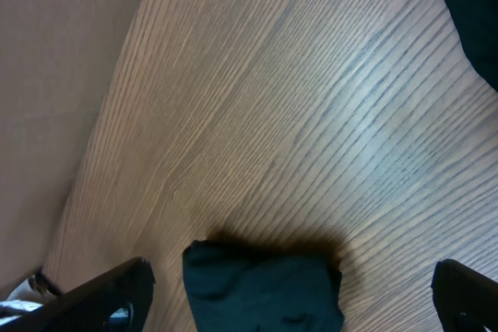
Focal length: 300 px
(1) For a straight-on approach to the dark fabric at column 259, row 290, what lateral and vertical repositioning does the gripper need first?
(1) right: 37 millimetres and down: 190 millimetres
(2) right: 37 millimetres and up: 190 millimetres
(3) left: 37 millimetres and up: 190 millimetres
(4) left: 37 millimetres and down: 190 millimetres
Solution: 4
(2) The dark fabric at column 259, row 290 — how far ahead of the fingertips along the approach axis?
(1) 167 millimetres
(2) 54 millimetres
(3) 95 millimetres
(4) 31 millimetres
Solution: 1
